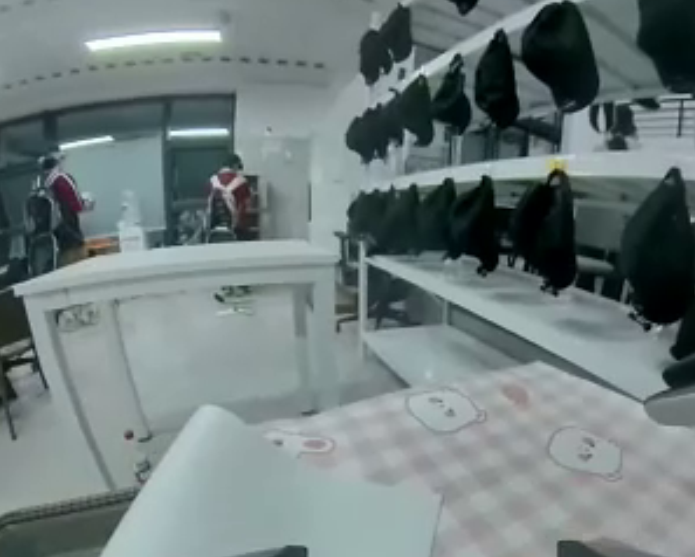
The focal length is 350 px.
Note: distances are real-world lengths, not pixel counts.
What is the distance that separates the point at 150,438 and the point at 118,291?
0.890 m

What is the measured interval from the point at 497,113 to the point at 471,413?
832 mm

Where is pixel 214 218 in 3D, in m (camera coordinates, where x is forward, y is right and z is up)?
(3.983, -1.449, 0.676)

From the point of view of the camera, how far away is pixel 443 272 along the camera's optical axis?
137.9cm

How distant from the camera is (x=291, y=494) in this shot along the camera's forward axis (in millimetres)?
233

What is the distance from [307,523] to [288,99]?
5.060m

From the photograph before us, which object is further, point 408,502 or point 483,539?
point 408,502

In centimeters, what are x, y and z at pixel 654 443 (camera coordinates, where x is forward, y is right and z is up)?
(23.9, 30.6, -15.1)

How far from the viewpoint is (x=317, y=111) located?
15.355 ft

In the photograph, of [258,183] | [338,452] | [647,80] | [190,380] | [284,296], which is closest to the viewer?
[338,452]

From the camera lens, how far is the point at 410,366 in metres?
1.600

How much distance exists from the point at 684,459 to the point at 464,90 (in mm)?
1124

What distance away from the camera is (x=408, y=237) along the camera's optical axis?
4.430 feet

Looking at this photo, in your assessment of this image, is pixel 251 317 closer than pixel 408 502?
No

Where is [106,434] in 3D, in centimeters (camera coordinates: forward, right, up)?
(140.0, -112.4, -61.8)

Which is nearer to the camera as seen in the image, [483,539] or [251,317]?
[483,539]

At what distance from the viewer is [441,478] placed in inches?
9.41

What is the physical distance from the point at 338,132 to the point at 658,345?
4.551 metres

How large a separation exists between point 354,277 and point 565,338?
204.2 cm

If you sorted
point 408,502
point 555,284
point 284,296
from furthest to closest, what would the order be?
point 284,296, point 555,284, point 408,502

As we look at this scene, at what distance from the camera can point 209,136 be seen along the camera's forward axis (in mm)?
4584

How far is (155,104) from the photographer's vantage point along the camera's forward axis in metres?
4.340

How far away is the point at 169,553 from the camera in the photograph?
18.0cm
